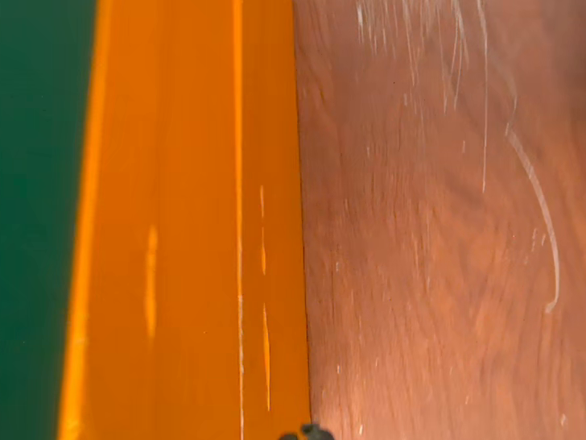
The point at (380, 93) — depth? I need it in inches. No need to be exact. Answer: 16
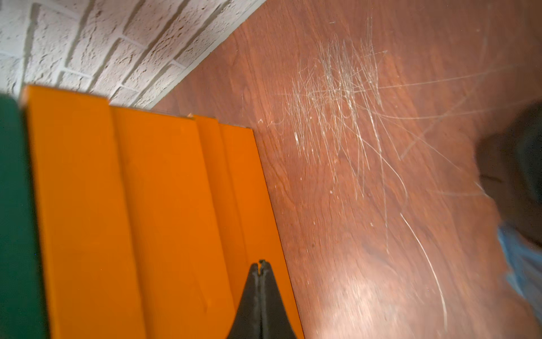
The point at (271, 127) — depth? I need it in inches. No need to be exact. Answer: 11
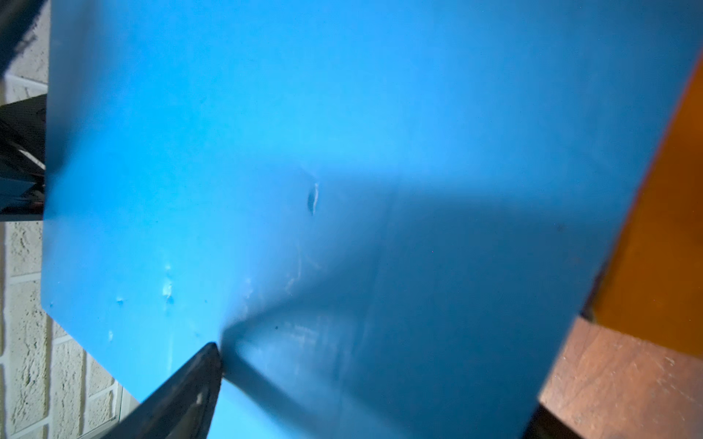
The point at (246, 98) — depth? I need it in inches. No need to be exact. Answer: 3
